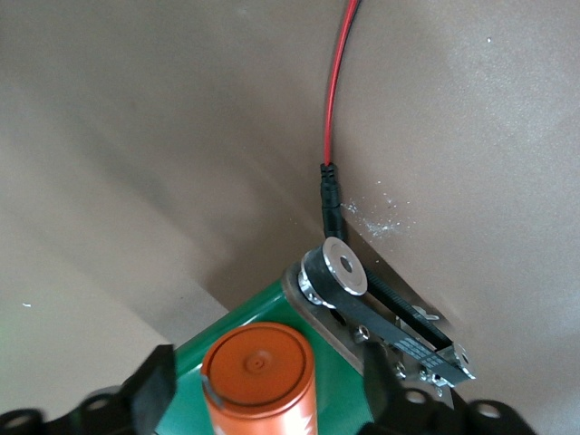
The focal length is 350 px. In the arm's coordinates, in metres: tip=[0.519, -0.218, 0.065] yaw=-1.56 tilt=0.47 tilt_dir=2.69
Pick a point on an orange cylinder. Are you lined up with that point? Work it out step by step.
Orange cylinder: pixel (261, 374)
Spot straight below the gripper: (271, 354)
Offset right in the image ≈ 0.000 m
Offset up in the image ≈ 0.003 m
Image right, in the arm's axes = (cos(yaw), sin(yaw)) = (cos(-1.56), sin(-1.56)) = (0.011, -1.000)
Image up, in the arm's axes = (-sin(yaw), cos(yaw)) = (1.000, 0.011)
Move = offset right · image right + offset up · image up = 0.000 · (0.011, -1.000) + 0.003 · (1.000, 0.011) = (0.003, 0.000) m
New position = tip + move = (0.519, -0.218) + (0.003, 0.000) = (0.522, -0.218) m
Length of the move = √(0.003² + 0.000²) = 0.003 m
Lined up (within 0.02 m)? 0.003 < 0.02, so yes
